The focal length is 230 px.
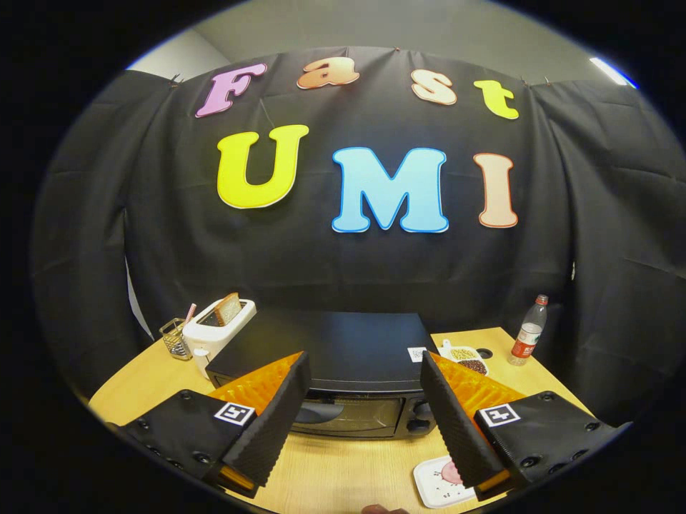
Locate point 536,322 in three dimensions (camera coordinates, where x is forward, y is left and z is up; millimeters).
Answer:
(380, -454, -181)

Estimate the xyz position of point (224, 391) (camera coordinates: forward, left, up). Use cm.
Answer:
(8.1, 6.1, -7.4)

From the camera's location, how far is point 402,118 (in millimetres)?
600

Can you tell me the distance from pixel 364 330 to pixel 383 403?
163 mm

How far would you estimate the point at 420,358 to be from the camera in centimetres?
27.6

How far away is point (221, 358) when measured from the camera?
26.6 centimetres

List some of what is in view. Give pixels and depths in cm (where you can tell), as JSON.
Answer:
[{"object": "small wire basket", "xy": [175, 338]}, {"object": "plastic bottle", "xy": [529, 332], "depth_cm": 38.8}, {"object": "wooden table", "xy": [345, 471]}, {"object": "white pop-up toaster", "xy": [216, 332], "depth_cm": 38.2}, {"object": "black toaster oven", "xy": [338, 357], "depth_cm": 28.9}, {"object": "white plate", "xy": [434, 484]}]

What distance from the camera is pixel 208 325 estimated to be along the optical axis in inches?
16.73

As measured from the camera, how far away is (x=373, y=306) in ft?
2.275

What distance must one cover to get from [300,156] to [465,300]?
755 millimetres

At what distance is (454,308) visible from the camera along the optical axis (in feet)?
2.262

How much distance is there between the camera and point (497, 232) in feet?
2.107

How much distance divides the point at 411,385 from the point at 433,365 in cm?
15.2

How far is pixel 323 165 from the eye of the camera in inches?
24.96

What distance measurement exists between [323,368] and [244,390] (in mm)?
201
